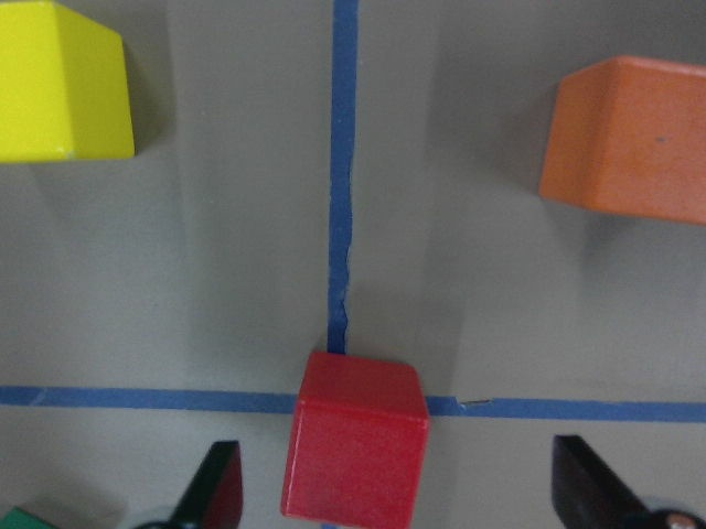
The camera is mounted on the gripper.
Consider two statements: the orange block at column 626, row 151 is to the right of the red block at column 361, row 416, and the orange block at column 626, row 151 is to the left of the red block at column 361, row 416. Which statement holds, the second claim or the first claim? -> the first claim
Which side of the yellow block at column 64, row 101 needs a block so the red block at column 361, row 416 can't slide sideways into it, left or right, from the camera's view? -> right
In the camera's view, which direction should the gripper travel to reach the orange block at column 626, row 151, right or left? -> right
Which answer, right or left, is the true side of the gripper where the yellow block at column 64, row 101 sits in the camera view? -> left
